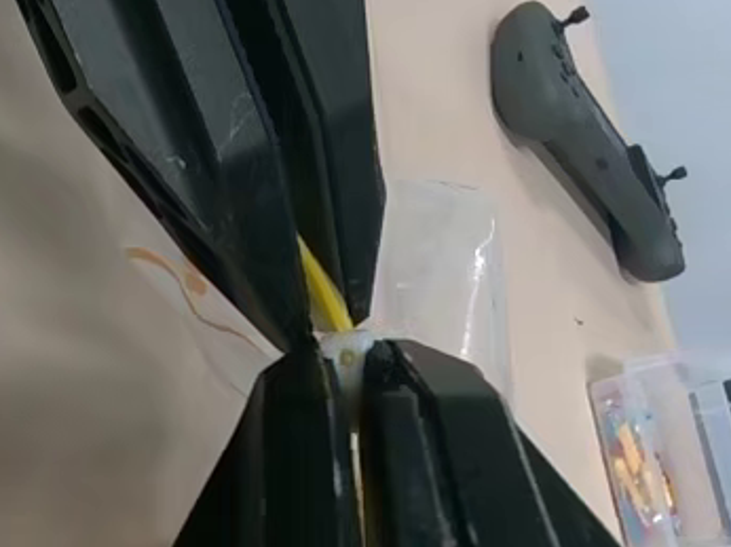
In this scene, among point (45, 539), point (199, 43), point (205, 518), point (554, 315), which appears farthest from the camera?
point (554, 315)

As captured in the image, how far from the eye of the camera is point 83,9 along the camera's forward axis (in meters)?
0.081

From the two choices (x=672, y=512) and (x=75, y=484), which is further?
(x=672, y=512)

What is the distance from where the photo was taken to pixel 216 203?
8.9cm

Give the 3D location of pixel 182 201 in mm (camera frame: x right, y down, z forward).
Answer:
(-19, -8, 86)

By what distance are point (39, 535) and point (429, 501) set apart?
0.104 meters

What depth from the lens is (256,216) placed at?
92 millimetres

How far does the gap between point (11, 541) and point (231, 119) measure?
0.094m

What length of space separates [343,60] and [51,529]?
10.3 cm

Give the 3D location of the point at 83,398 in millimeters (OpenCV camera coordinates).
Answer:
(-57, 25, 162)

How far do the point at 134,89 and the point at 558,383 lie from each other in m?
0.342

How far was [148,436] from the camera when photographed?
17.4 cm

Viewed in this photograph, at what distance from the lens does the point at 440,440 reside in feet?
0.235

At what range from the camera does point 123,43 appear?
0.083 m

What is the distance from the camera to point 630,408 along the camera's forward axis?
1.432ft

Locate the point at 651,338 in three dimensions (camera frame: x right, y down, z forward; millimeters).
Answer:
(183, 43, 559)

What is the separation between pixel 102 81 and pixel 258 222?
0.075 ft

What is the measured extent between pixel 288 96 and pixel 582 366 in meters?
0.361

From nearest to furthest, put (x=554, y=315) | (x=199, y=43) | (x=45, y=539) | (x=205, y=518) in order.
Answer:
1. (x=205, y=518)
2. (x=199, y=43)
3. (x=45, y=539)
4. (x=554, y=315)

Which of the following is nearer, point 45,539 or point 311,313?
point 311,313

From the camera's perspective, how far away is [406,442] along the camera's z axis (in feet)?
0.238

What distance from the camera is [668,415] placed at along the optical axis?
48.0 cm

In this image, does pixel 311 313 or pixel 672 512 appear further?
pixel 672 512
